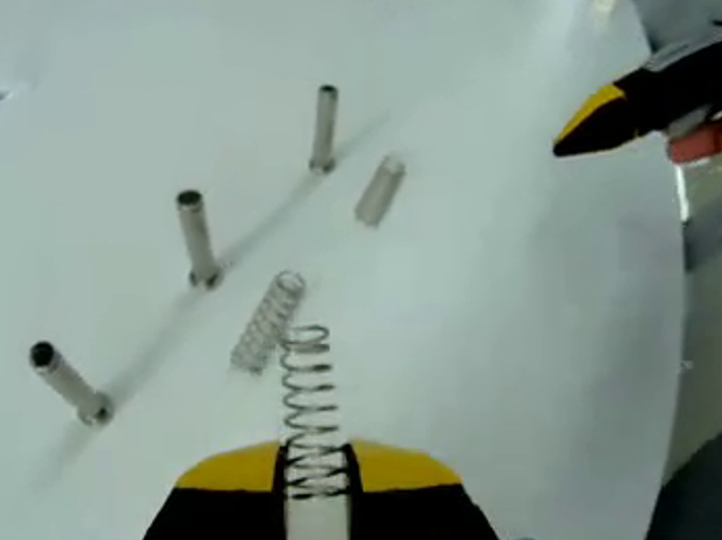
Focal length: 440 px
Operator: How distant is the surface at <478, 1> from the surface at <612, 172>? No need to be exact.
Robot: 40 centimetres
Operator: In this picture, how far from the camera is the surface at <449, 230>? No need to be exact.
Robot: 26 centimetres
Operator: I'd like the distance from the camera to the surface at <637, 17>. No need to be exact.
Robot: 82 centimetres
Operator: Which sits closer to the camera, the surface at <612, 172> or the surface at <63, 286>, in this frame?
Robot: the surface at <63, 286>
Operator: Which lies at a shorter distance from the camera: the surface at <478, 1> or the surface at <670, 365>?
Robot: the surface at <670, 365>
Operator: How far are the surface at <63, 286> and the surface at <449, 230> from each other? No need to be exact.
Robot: 22 centimetres
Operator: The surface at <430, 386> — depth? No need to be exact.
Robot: 20 centimetres
